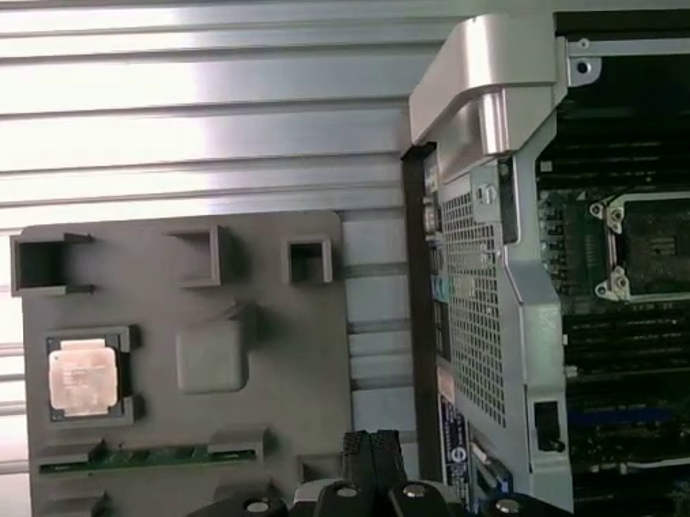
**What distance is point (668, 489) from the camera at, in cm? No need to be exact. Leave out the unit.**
37

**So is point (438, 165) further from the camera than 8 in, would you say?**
Yes.

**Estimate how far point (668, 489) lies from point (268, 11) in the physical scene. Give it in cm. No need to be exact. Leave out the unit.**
44

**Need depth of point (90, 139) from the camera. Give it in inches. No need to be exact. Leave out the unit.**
15

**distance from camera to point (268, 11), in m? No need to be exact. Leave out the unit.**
0.38

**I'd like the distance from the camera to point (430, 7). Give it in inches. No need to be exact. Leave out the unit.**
15

